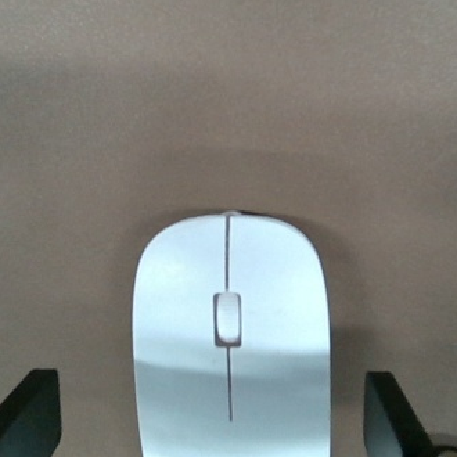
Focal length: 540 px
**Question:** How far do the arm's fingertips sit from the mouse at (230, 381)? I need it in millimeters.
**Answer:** Close to 19 mm.

